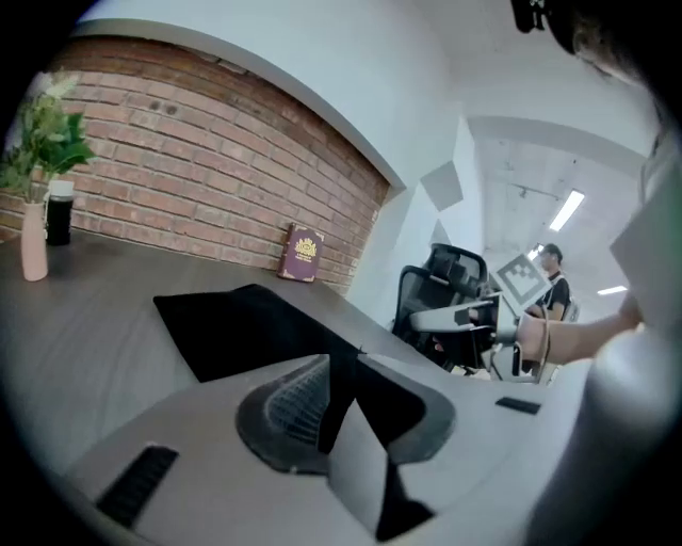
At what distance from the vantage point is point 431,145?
0.732 m

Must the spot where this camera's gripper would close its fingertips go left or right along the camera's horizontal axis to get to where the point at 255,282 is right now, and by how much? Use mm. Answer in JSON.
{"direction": "left", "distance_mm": 292}

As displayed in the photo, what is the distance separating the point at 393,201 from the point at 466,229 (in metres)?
1.409

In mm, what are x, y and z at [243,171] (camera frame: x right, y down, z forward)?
(-352, -363, 459)

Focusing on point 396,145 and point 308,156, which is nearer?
point 308,156

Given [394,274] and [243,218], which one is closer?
[243,218]

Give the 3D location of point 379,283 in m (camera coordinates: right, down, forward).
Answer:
(0.206, 0.054, 0.877)

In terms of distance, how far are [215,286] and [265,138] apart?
1.782ft

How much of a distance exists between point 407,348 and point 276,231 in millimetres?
640

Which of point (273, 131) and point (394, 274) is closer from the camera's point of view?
point (273, 131)

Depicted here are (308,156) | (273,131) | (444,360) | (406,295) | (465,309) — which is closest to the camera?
(465,309)

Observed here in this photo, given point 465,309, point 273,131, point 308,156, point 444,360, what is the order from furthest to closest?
point 444,360 → point 308,156 → point 273,131 → point 465,309

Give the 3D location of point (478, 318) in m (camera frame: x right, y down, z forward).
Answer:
(0.167, 0.055, 0.158)

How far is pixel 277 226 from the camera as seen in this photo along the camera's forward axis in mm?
614

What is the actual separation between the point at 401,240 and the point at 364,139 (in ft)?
1.772

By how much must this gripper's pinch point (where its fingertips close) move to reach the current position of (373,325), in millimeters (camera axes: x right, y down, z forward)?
(96, 124, 416)

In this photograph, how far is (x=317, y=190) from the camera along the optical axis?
0.662 m

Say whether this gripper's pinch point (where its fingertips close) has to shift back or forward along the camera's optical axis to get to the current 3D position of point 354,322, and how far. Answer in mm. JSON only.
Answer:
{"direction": "forward", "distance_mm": 387}

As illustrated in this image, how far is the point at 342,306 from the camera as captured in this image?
592mm

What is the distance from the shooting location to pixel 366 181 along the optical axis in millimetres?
810

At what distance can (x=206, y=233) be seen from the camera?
0.452m

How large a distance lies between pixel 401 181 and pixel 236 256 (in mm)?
893

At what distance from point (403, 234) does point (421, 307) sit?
41.2cm

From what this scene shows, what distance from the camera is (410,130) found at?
2.231ft

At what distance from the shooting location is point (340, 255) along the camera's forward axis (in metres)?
0.880

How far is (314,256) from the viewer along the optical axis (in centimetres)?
69.2

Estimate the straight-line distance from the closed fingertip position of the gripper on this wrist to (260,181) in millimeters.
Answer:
643
